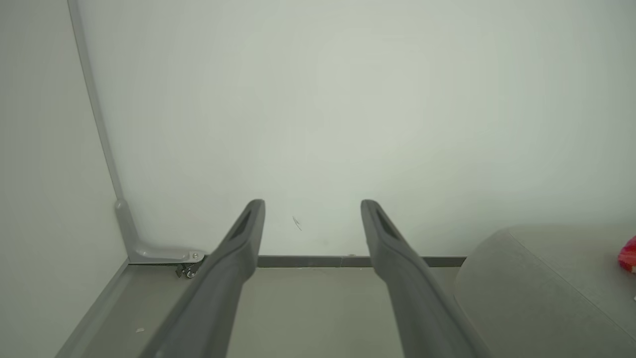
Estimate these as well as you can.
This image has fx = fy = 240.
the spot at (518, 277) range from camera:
47 cm
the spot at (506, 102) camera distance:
64 cm
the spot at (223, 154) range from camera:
65 cm
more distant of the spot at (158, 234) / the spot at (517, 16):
the spot at (158, 234)
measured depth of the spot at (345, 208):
76 cm
